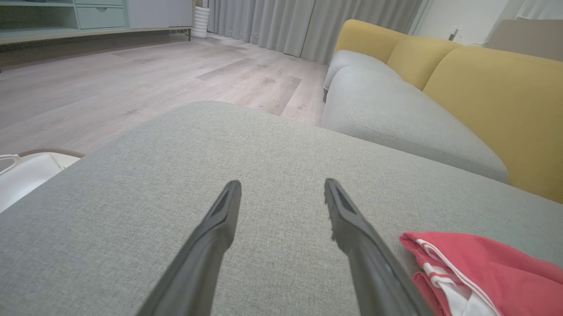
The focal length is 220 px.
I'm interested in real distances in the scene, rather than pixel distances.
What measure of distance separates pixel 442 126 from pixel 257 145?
2.349 ft

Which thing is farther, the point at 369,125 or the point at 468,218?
the point at 369,125

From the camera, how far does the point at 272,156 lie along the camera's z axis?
31.7 cm

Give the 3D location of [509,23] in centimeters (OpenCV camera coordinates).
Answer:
(144.7, -91.2, 124.8)

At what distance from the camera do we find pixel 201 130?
0.348 m

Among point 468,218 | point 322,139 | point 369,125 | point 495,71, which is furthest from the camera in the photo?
point 495,71

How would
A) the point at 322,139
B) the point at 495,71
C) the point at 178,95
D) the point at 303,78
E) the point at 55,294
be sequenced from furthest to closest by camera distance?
1. the point at 303,78
2. the point at 178,95
3. the point at 495,71
4. the point at 322,139
5. the point at 55,294

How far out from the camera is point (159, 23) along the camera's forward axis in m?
2.036

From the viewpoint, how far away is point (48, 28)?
1274 mm

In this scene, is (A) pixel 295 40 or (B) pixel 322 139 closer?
(B) pixel 322 139

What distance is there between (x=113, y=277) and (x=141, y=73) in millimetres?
1683

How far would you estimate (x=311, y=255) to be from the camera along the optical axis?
20.2cm

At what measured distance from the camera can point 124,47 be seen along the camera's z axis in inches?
72.92

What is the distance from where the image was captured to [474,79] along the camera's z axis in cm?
99.2

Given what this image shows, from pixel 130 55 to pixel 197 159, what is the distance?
79.89 inches

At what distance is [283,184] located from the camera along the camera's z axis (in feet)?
0.887

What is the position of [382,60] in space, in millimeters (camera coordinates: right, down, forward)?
(1190, -1262, 2487)

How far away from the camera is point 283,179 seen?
27.7 centimetres

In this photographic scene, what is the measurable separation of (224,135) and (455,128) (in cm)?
82.0

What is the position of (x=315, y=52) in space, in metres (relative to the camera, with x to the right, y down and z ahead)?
(0.550, -1.866, 3.448)

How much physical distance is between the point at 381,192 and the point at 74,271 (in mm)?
330

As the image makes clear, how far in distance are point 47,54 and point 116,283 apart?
2109 mm

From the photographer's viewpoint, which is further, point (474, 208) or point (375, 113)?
point (375, 113)
